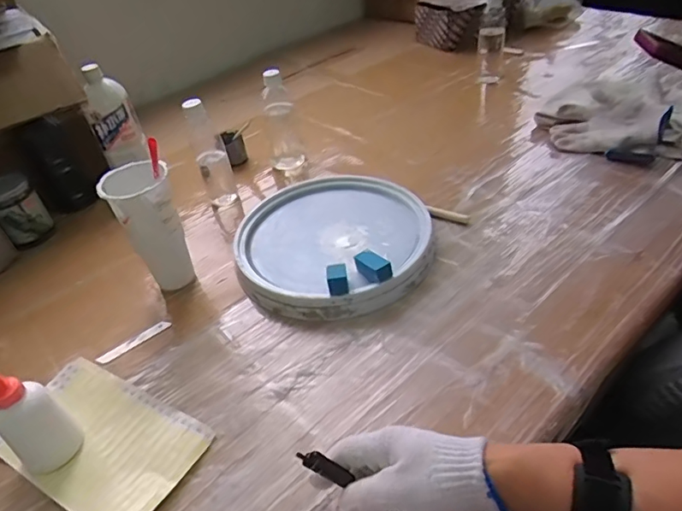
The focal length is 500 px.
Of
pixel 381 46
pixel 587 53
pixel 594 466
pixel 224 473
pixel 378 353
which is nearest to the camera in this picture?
pixel 594 466

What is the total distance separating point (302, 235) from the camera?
0.81 meters

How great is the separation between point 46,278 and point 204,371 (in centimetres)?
37.5

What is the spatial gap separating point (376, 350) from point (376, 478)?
0.23m

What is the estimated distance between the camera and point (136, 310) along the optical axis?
0.71 meters

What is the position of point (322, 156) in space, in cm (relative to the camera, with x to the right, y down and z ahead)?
(-3.9, -20.3, 102.4)

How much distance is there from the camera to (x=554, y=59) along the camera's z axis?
5.156ft

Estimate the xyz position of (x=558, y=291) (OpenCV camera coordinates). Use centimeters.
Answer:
(28.7, 4.8, 66.5)

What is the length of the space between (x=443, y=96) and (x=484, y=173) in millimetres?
503

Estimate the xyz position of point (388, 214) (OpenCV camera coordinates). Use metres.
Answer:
(0.078, -0.068, 0.813)

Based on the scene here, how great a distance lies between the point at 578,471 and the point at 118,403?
49.2 centimetres

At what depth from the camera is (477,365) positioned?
58.8cm

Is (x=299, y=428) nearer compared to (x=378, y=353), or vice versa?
(x=299, y=428)

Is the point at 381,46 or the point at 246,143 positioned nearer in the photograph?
the point at 246,143

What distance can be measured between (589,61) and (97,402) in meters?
1.59

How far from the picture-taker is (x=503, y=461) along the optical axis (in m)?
0.38

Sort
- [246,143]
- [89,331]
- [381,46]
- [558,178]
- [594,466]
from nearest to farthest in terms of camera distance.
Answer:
[594,466] < [89,331] < [558,178] < [246,143] < [381,46]

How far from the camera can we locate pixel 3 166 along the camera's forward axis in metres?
0.87

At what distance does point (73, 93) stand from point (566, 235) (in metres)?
0.87

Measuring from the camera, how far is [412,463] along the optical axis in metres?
0.39

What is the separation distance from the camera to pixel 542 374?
56.9 centimetres

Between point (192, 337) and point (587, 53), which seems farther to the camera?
point (587, 53)

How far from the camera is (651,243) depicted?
2.389ft
